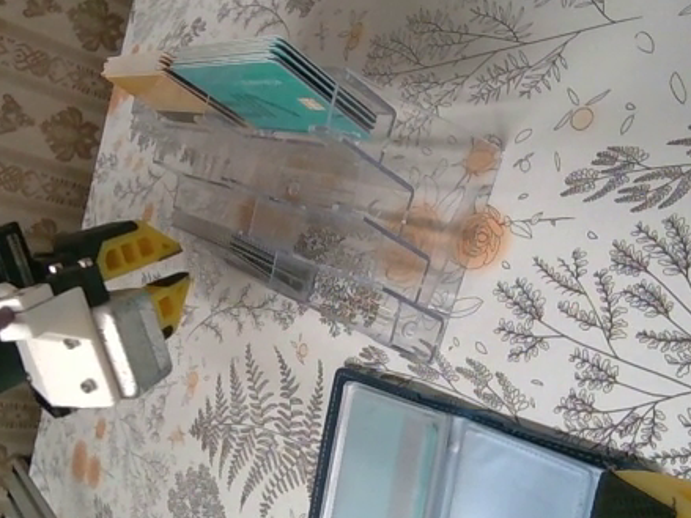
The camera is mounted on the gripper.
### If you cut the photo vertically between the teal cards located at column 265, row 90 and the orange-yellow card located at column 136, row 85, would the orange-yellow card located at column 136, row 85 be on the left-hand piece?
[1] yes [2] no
1

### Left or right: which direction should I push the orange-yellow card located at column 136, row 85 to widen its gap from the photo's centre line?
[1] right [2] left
2

